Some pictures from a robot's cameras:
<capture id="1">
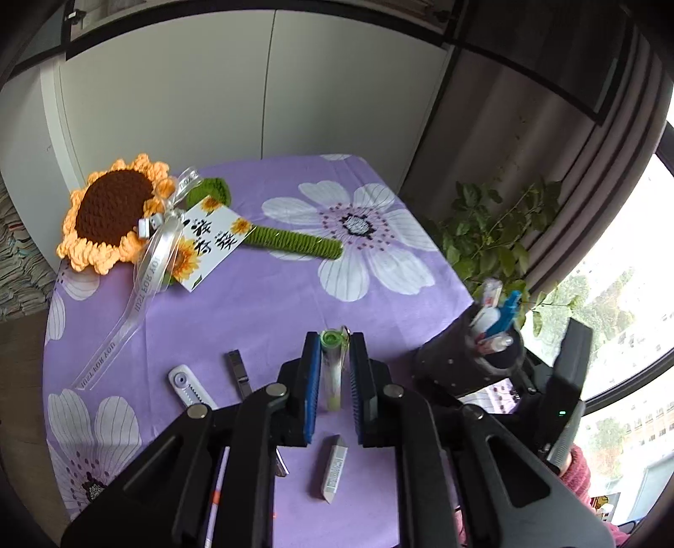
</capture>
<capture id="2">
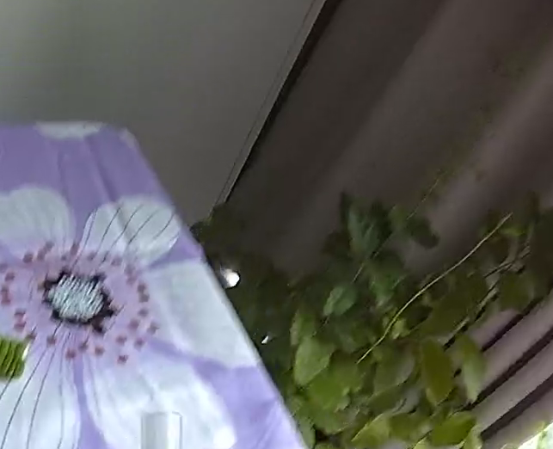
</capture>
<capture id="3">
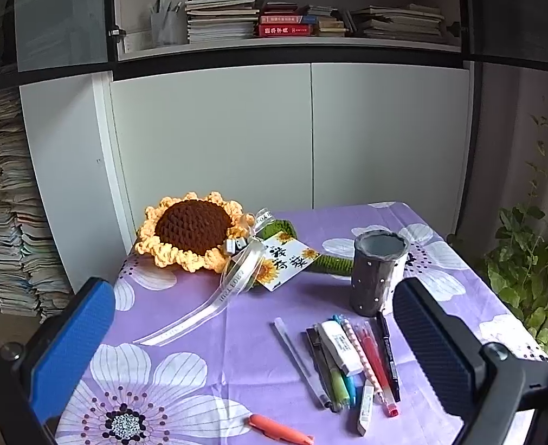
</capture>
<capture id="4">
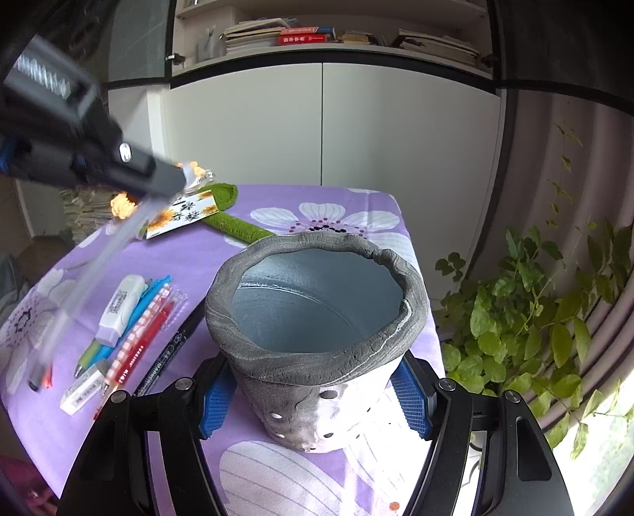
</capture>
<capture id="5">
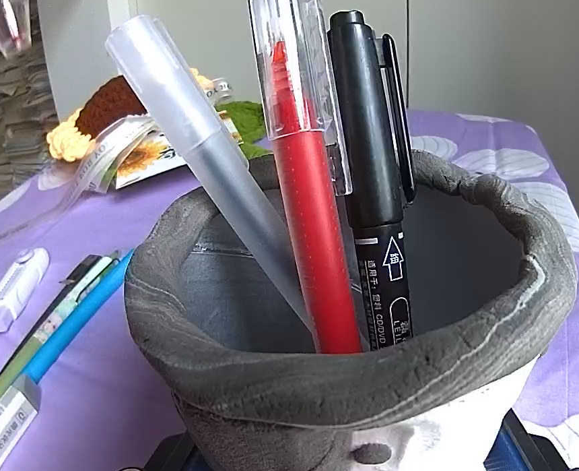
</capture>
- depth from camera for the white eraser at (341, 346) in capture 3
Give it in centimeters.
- Roughly 35.7 cm from the viewpoint.
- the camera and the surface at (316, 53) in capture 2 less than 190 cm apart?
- Yes.
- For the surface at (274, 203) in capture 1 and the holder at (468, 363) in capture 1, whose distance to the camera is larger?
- I think the surface at (274, 203) in capture 1.
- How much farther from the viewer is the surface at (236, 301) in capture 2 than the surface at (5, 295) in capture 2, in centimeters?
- Around 37.4 cm, I think.
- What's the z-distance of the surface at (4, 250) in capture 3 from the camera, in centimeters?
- Around 92.5 cm.
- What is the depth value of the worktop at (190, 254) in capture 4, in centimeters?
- It's about 27.6 cm away.
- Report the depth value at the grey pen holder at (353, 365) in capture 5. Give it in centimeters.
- It's roughly 4.3 cm from the lens.
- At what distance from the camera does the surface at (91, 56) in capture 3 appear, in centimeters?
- The camera is 63.0 cm from the surface at (91, 56) in capture 3.
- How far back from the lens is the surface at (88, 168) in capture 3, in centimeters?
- It's 75.7 cm away.
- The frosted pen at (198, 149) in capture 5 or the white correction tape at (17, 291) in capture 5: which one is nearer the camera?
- The frosted pen is closer to the camera.
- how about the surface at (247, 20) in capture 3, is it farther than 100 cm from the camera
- No.
